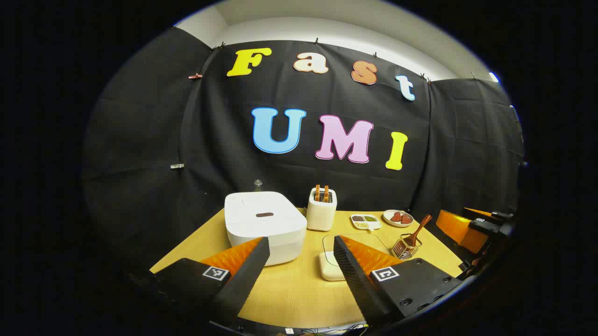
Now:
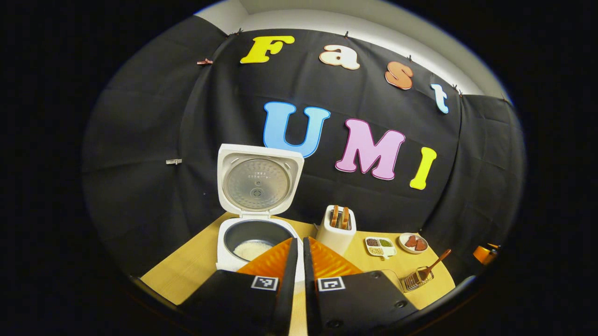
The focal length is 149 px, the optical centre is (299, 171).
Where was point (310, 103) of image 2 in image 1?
[289, 106]
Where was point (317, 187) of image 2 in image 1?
[303, 176]
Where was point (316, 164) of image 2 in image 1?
[299, 156]
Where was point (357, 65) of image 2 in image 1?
[326, 69]
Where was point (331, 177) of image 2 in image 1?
[313, 165]
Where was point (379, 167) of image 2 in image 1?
[354, 153]
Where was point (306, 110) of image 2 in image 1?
[286, 112]
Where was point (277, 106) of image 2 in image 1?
[262, 111]
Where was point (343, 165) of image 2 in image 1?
[321, 154]
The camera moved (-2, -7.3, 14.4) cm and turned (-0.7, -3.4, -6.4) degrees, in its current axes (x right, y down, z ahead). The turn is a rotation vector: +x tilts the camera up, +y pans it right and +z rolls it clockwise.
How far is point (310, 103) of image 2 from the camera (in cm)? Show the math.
In image 1: (289, 106)
Lens distortion: too large to triangulate
Depth by eye ≈ 66.5 cm
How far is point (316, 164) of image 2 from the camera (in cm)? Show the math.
In image 1: (299, 156)
Lens distortion: small
Without the rotation = (299, 156) rotated by (0.7, 3.4, 6.4) degrees = (310, 155)
Disparity in y = 155 - 164 = -9 px, too small to triangulate
Depth by eye ≈ 73.4 cm
